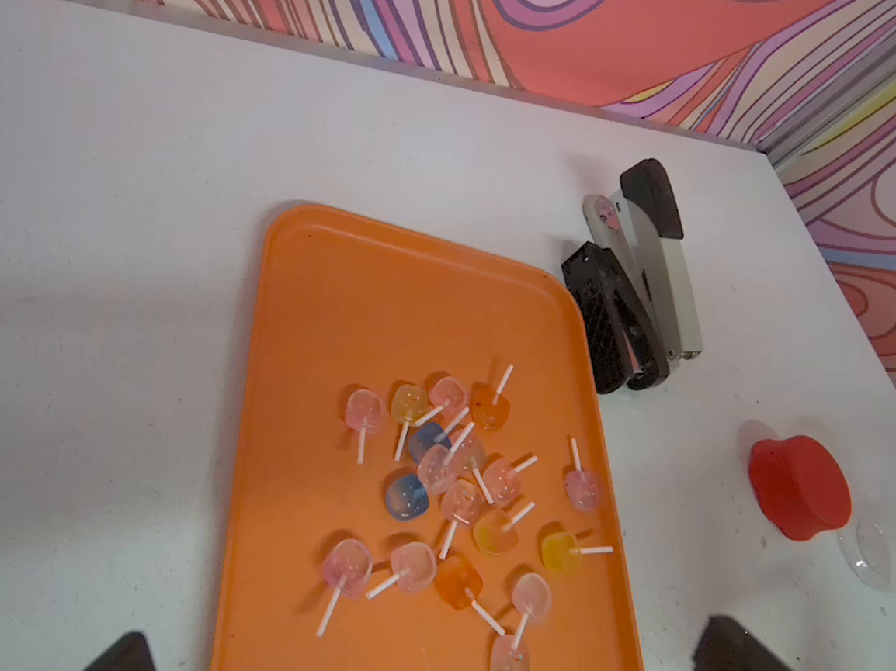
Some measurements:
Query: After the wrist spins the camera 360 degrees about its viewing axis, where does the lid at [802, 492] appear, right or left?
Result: Right
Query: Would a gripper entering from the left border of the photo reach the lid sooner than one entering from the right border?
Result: No
